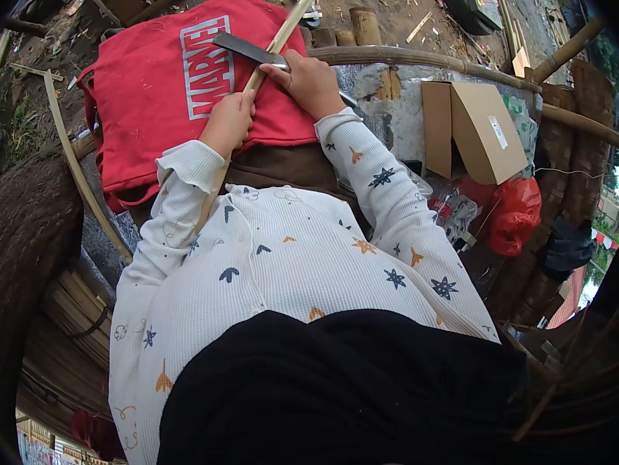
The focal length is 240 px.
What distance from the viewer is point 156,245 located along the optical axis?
0.26 metres

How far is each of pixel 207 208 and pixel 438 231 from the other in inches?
13.18

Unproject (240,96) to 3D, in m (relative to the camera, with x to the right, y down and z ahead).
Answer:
(-0.095, -0.190, 0.284)

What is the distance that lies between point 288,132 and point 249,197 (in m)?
0.12

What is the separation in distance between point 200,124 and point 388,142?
43.5cm

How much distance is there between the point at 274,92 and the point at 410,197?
0.25 m

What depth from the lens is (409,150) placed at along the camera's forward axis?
0.58 metres

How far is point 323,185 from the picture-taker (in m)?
0.40

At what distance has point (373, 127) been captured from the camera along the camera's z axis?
0.52 meters

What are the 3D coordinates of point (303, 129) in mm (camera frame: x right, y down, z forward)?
(-8, -157, 340)

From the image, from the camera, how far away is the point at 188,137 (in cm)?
29.0

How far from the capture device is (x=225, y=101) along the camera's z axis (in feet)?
0.88

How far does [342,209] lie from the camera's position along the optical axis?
1.145 feet

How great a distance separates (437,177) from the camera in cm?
70.2

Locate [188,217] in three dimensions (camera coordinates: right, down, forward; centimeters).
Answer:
(-15.4, -2.0, 27.6)

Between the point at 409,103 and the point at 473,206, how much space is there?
43.0cm

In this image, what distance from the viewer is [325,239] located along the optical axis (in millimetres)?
240

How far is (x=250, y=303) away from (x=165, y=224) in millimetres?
170
